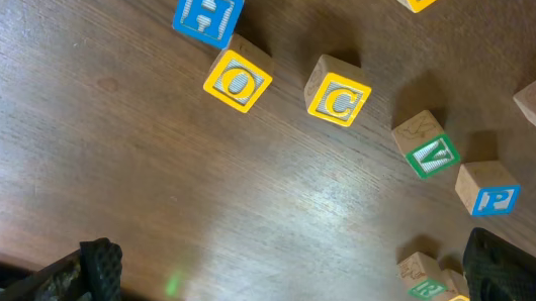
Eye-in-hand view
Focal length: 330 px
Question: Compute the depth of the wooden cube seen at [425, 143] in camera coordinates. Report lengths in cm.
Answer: 21.7 centimeters

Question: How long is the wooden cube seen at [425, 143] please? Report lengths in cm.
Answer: 4.1 centimeters

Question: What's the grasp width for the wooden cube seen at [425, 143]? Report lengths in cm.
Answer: 2.9 centimeters

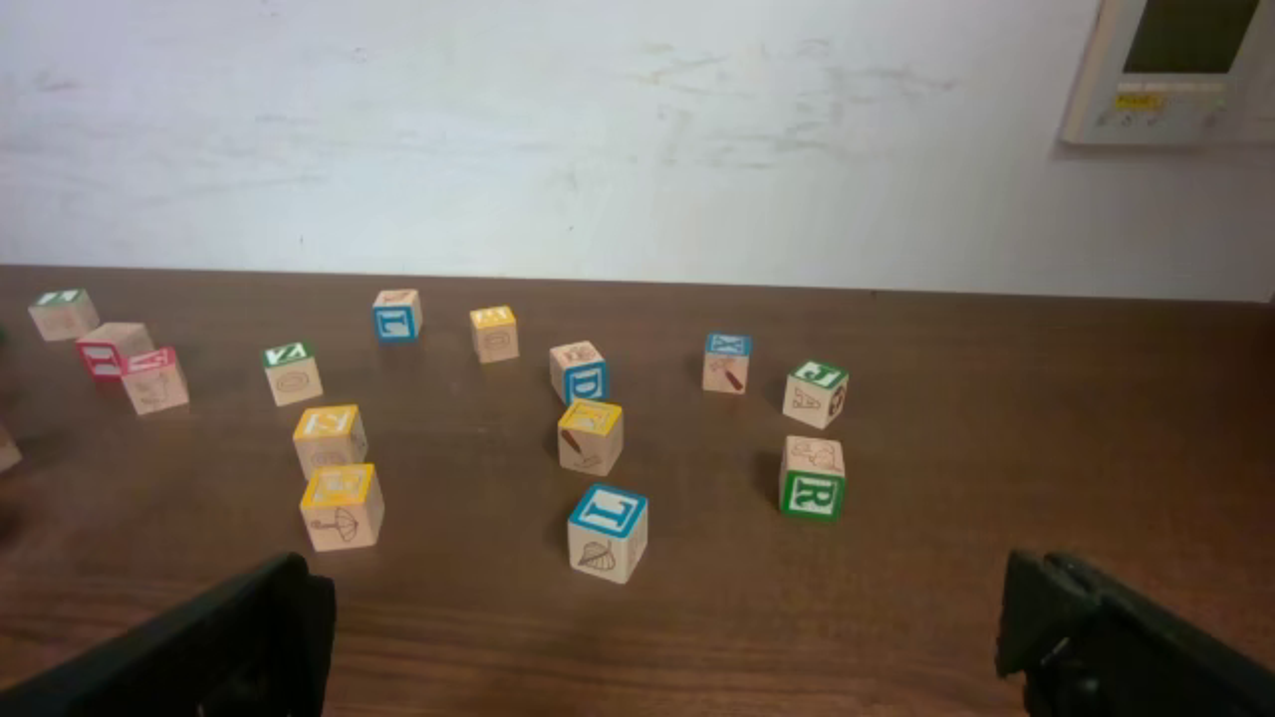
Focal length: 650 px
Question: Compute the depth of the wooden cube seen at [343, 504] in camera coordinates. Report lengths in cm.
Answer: 31.5 centimeters

